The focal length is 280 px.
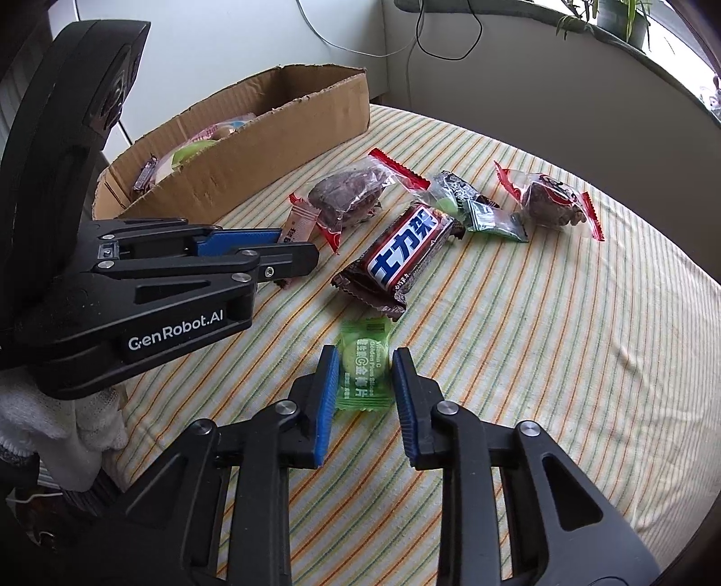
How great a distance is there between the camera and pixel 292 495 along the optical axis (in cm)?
9.4

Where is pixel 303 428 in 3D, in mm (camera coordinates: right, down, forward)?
(-17, 42, 73)

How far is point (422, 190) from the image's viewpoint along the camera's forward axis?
164mm

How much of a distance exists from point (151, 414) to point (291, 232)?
0.14 m

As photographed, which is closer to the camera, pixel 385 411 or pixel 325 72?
pixel 385 411

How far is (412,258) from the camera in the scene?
13.7cm

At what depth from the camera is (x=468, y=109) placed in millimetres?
519

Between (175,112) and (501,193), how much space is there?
41.2 centimetres

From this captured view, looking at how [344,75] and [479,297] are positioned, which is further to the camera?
[344,75]

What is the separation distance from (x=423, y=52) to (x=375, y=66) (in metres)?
0.13

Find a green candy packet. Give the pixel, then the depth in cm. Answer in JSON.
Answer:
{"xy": [364, 364], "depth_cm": 12.1}

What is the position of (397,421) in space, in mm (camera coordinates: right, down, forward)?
(16, 60, 111)

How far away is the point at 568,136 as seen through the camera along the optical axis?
406mm

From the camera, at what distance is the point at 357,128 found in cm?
23.2

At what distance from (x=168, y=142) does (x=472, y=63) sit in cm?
59.2

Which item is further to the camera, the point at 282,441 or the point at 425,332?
the point at 425,332

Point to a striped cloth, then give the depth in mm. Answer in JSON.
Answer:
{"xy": [563, 338], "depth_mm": 123}

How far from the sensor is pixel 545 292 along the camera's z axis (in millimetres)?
139

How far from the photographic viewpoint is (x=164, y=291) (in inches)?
2.70
